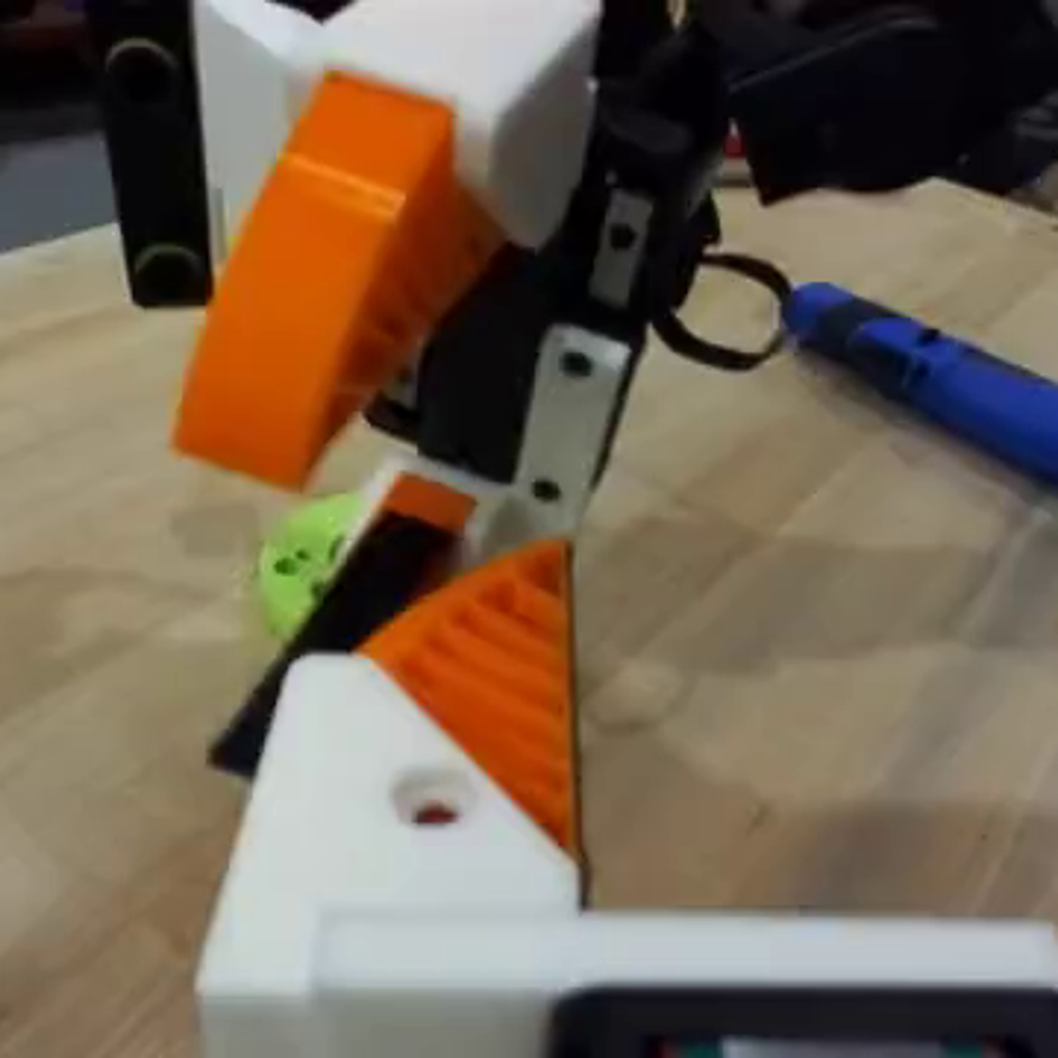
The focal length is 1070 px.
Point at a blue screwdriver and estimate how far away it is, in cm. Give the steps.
Location: (1035, 424)
Edge pixels: (956, 433), (991, 356)
Apparent span = √((991 - 956)² + (433 - 356)²) = 85 px
True span ≈ 4.3 cm
Depth = focal length · true span / apparent span = 1070 · 4.3 / 85 = 54.1 cm
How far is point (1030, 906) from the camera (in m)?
0.342
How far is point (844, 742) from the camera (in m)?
0.389
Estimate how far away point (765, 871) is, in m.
0.341
